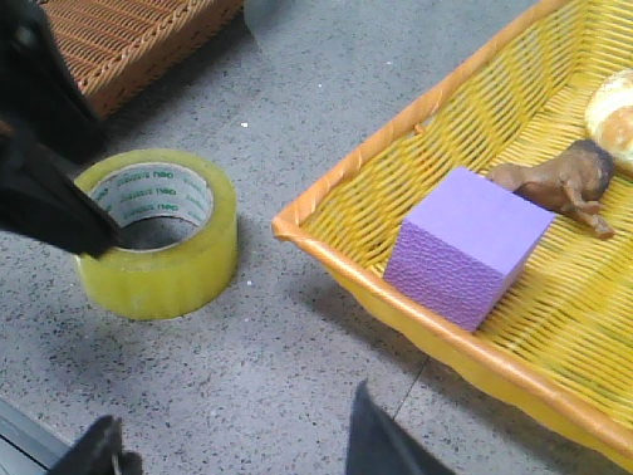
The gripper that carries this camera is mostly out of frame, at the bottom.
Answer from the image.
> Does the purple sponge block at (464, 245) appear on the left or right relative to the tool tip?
right
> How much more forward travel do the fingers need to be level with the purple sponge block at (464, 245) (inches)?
8.3 inches
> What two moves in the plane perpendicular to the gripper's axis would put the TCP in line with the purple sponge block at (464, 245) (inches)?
right 4.6 inches; down 0.9 inches
